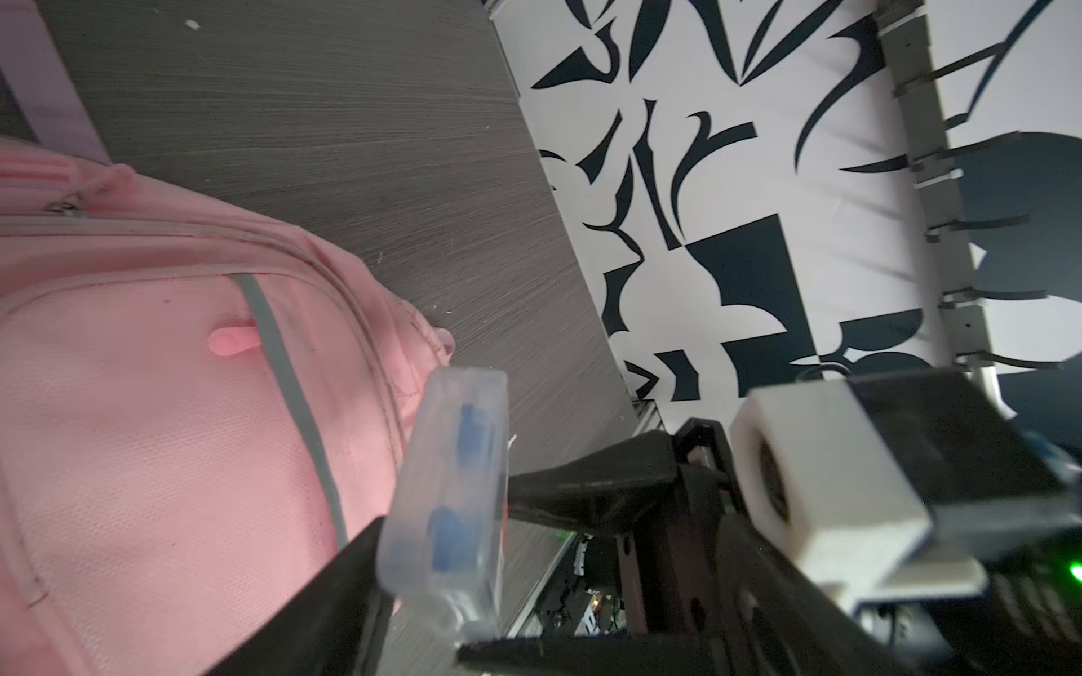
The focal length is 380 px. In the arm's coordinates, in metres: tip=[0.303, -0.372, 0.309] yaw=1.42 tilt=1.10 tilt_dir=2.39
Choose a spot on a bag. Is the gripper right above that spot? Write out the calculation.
Bag: pixel (216, 364)
Where the gripper would land: (299, 509)
Offset right in the picture ≈ -0.053 m
Offset up in the picture ≈ 0.066 m
Picture right, in the arm's axes = (cos(yaw), sin(yaw)) = (cos(1.42), sin(1.42)) = (0.150, 0.989)
Picture up, in the arm's axes = (-sin(yaw), cos(yaw)) = (-0.989, 0.150)
Move = offset right × picture right + offset up × picture up = -0.053 × (0.150, 0.989) + 0.066 × (-0.989, 0.150) = (-0.073, -0.043) m
Target = tip + move = (0.303, -0.372) + (-0.073, -0.043) = (0.230, -0.415) m
Distance to move = √((-0.073)² + (-0.043)²) = 0.085 m
Lined up (within 0.02 m)? 0.085 ≥ 0.02, so no
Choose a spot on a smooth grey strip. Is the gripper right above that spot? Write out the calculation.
Smooth grey strip: pixel (275, 353)
Where the gripper would land: (299, 509)
Offset right in the picture ≈ -0.031 m
Offset up in the picture ≈ 0.075 m
Picture right, in the arm's axes = (cos(yaw), sin(yaw)) = (cos(1.42), sin(1.42)) = (0.150, 0.989)
Picture up, in the arm's axes = (-sin(yaw), cos(yaw)) = (-0.989, 0.150)
Move = offset right × picture right + offset up × picture up = -0.031 × (0.150, 0.989) + 0.075 × (-0.989, 0.150) = (-0.079, -0.019) m
Target = tip + move = (0.303, -0.372) + (-0.079, -0.019) = (0.224, -0.391) m
Distance to move = √((-0.079)² + (-0.019)²) = 0.081 m
Lined up (within 0.02 m)? 0.081 ≥ 0.02, so no
